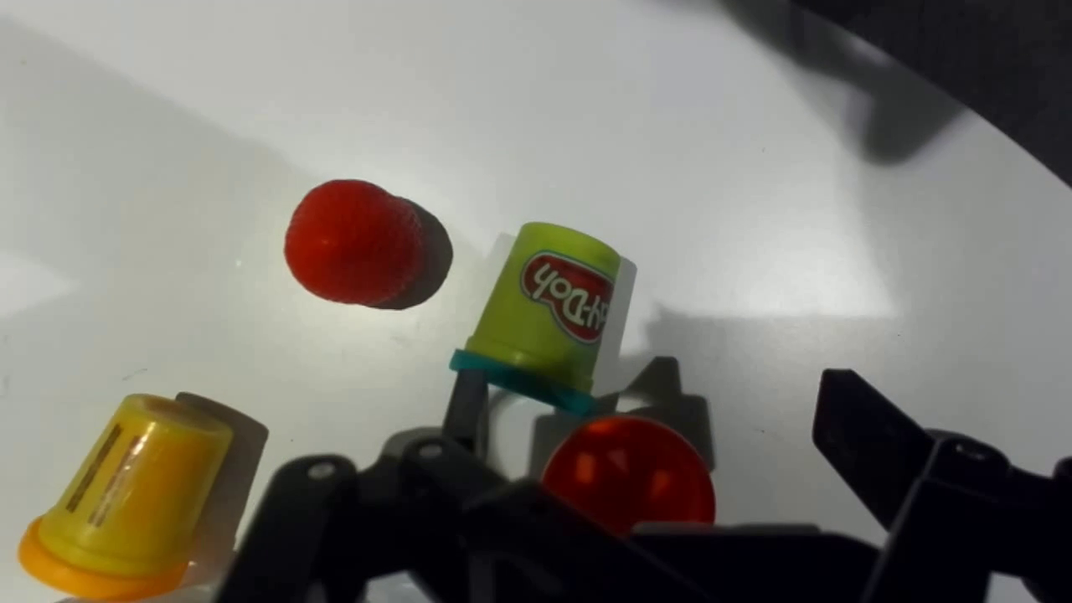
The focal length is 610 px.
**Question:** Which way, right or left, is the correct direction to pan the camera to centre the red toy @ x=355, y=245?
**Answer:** left

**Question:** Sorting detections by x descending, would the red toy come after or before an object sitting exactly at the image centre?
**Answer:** after

